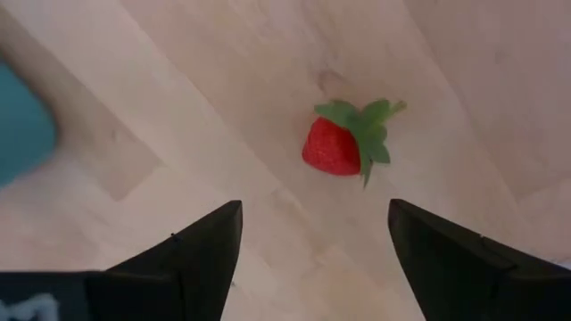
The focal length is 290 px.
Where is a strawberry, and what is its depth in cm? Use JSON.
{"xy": [343, 146], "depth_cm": 11.7}
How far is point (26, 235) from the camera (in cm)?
20.3
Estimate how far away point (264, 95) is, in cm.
13.9
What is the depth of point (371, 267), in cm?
18.5
